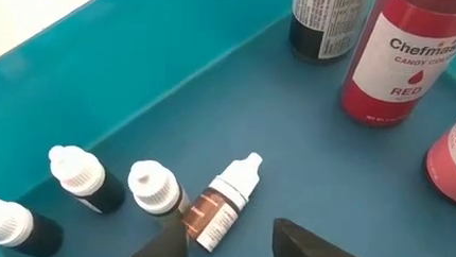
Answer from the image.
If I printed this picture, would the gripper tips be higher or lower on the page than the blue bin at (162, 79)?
Lower.
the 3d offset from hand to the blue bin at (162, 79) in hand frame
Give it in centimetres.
left 3.0, then up 3.8, then forward 9.2
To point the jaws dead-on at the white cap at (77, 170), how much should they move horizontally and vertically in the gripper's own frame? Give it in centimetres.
left 5.8, then up 0.9
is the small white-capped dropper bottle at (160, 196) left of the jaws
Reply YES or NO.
YES.
